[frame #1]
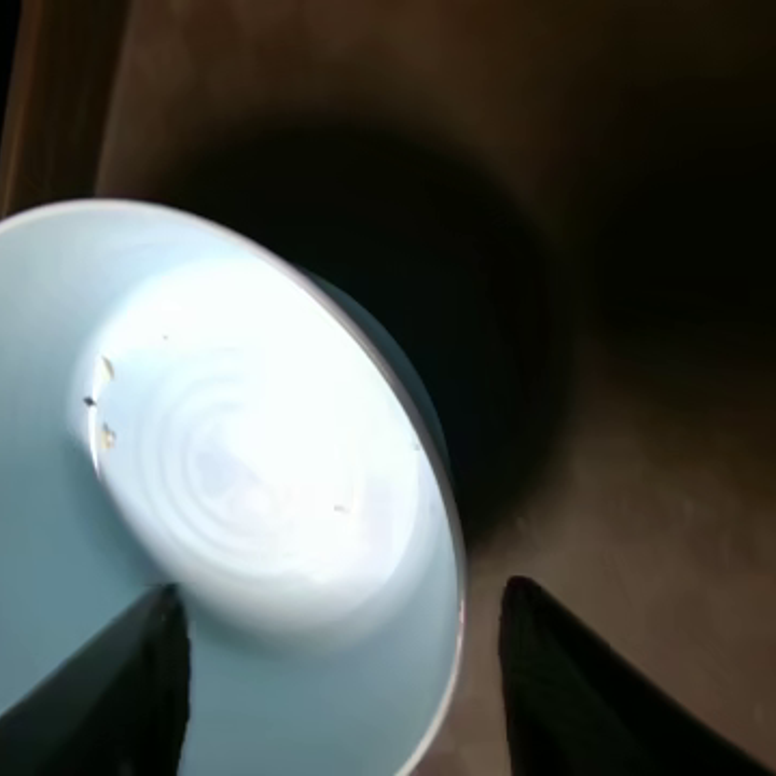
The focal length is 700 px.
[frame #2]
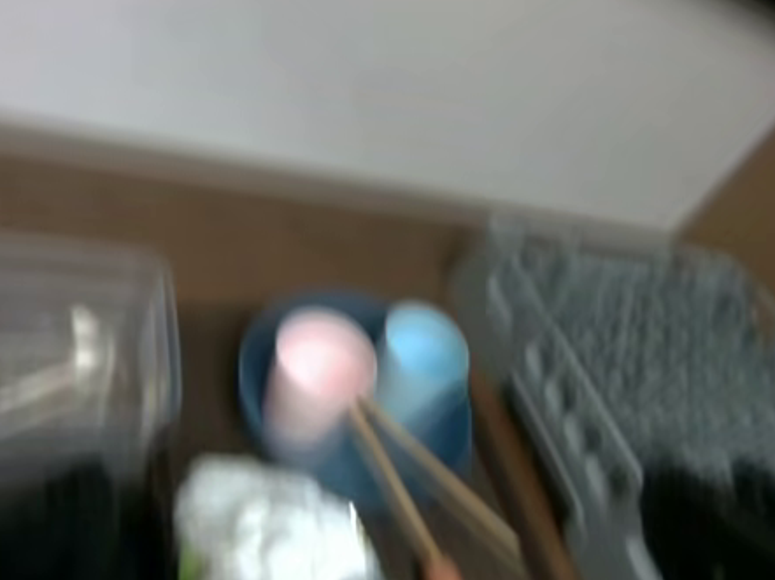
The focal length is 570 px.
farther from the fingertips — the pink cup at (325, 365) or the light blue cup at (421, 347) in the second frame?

the light blue cup

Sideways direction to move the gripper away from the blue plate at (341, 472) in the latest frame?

right

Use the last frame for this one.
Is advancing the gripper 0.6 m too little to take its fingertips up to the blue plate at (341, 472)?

no

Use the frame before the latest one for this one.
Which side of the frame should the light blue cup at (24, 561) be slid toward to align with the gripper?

right

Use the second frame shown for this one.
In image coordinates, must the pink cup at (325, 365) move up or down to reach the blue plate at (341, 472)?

down

